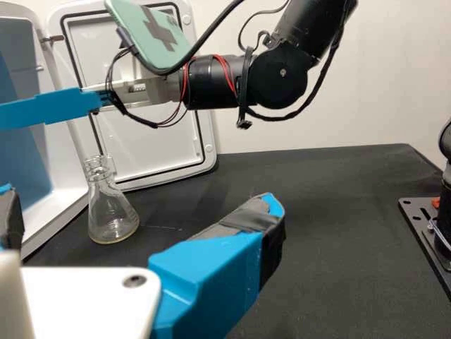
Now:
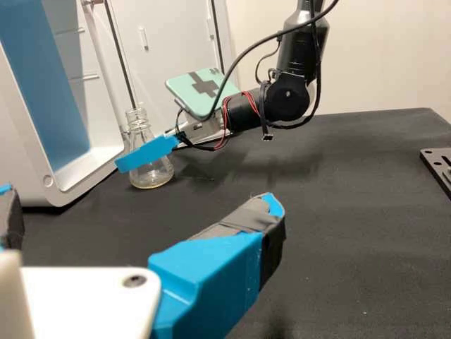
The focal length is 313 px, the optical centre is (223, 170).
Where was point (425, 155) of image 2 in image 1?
[404, 206]
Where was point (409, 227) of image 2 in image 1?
[389, 305]
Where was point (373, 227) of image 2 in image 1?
[350, 305]
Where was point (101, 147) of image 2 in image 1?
[63, 188]
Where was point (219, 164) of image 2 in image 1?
[190, 210]
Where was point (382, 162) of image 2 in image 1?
[360, 213]
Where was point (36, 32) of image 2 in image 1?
out of view
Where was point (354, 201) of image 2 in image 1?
[331, 266]
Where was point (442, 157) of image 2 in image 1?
[421, 209]
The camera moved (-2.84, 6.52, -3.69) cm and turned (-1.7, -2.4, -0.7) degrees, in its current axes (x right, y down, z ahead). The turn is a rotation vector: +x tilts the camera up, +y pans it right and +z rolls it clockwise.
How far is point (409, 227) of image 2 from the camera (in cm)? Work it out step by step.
Same point in image 1: (389, 305)
Lens distortion: small
With the camera's turn undone = (389, 305) rotated by (1.7, 2.4, 0.7) degrees = (402, 299)
Shift in y = 299 - 227 = 72 px
Pixels from centre = 299 - 170 = 129 px
Depth = (focal length * move down - pixels from centre * move ahead) / shift = (313 * 6.52 - 129 * (-3.69)) / 72 = (2040.76 - (-476.01)) / 72 = 2516.77 / 72 = 35.0 cm
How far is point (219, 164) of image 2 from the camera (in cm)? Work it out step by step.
Same point in image 1: (190, 210)
Lens distortion: small
With the camera's turn undone = (190, 210) rotated by (1.7, 2.4, 0.7) degrees = (203, 200)
Shift in y = 200 - 164 = 36 px
Pixels from centre = 200 - 170 = 30 px
Depth = (focal length * move down - pixels from centre * move ahead) / shift = (313 * 6.52 - 30 * (-3.69)) / 36 = (2040.76 - (-110.7)) / 36 = 2151.46 / 36 = 59.8 cm
